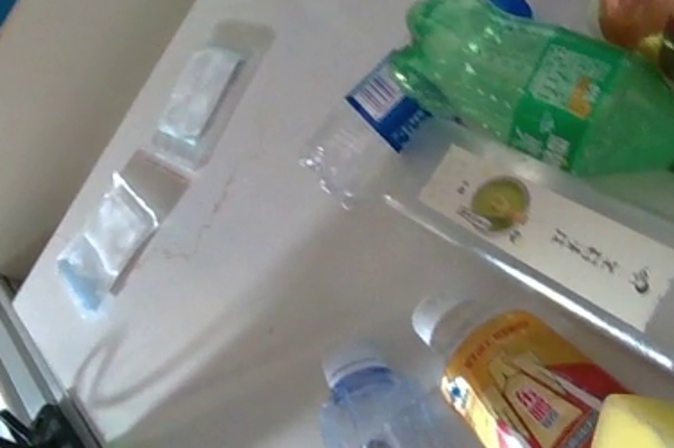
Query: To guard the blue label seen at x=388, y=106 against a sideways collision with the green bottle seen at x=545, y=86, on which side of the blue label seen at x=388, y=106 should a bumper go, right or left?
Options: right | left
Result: right
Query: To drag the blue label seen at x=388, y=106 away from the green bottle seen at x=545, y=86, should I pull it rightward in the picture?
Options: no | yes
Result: no
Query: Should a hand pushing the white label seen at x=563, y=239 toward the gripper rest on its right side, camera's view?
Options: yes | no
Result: yes
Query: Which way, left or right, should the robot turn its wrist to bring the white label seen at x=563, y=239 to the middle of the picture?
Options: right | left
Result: right
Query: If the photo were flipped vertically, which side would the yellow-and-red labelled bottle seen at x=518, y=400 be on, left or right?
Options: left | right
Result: right
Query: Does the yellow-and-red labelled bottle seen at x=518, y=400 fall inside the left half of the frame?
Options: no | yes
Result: no
